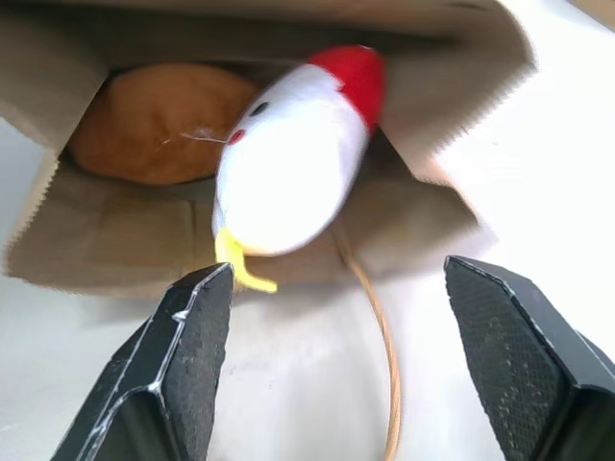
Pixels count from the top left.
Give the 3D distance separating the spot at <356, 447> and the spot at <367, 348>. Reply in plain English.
Close to 1.4 inches.

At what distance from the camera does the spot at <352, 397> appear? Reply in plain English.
About 5.6 inches.

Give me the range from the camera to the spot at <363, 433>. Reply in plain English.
5.3 inches, roughly.

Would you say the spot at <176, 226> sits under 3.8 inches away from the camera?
no

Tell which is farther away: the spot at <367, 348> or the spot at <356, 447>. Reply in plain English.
I'd go with the spot at <367, 348>.

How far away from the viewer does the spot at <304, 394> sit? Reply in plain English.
I'd estimate 5.5 inches.

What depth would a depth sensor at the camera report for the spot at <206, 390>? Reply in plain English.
It's about 3.0 inches away.

